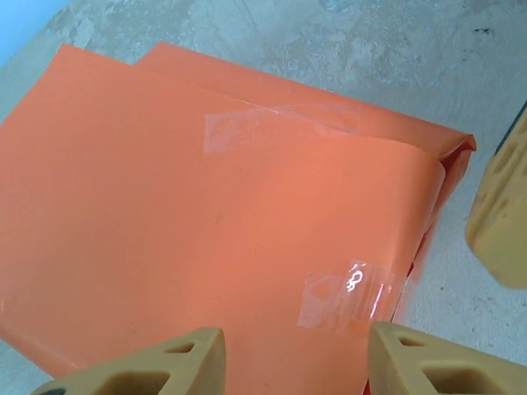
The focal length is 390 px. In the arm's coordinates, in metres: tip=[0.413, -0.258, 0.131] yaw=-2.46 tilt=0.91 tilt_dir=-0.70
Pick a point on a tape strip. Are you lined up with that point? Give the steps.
Tape strip: at (340, 303)
Going straight down, the gripper lands at: (318, 350)
Error right in the image ~ 0.008 m
Error up in the image ~ 0.014 m
Image right, in the arm's axes = (cos(yaw), sin(yaw)) = (cos(-2.46), sin(-2.46)) = (-0.777, -0.630)
Image up, in the arm's axes = (-sin(yaw), cos(yaw)) = (0.630, -0.777)
Move = error right * image right + error up * image up = 0.008 * (-0.777, -0.630) + 0.014 * (0.630, -0.777) = (0.003, -0.016) m
New position = tip + move = (0.413, -0.258) + (0.003, -0.016) = (0.416, -0.274) m
Distance to move = sqrt(0.003**2 + (-0.016)**2) = 0.016 m
Lined up (within 0.02 m)? 0.016 < 0.02, so yes
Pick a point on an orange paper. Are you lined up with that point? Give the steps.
Orange paper: at (154, 203)
Going straight down, the gripper lands at: (318, 350)
Error right in the image ~ -0.066 m
Error up in the image ~ 0.056 m
Image right, in the arm's axes = (cos(yaw), sin(yaw)) = (cos(-2.46), sin(-2.46)) = (-0.777, -0.630)
Image up, in the arm's axes = (-sin(yaw), cos(yaw)) = (0.630, -0.777)
Move = error right * image right + error up * image up = -0.066 * (-0.777, -0.630) + 0.056 * (0.630, -0.777) = (0.087, -0.002) m
New position = tip + move = (0.413, -0.258) + (0.087, -0.002) = (0.500, -0.260) m
Distance to move = sqrt(0.087**2 + (-0.002)**2) = 0.087 m
Lined up (within 0.02 m)? 0.087 >= 0.02, so no
